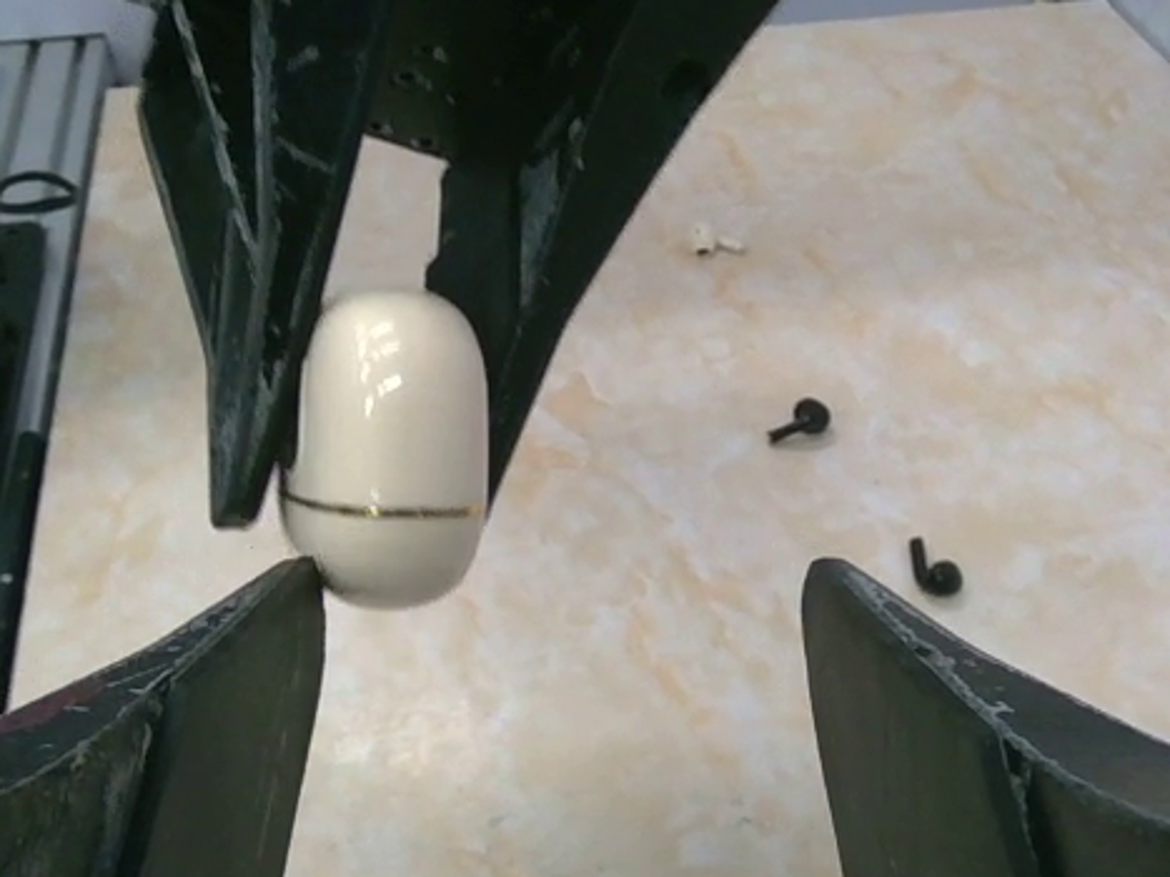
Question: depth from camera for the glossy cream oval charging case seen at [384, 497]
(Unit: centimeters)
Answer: I'd estimate 13.5 centimeters.

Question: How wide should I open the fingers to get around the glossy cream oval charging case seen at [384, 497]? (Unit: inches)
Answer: Something like 1.0 inches.

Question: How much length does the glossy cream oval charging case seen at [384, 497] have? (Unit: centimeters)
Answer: It measures roughly 4.1 centimeters.

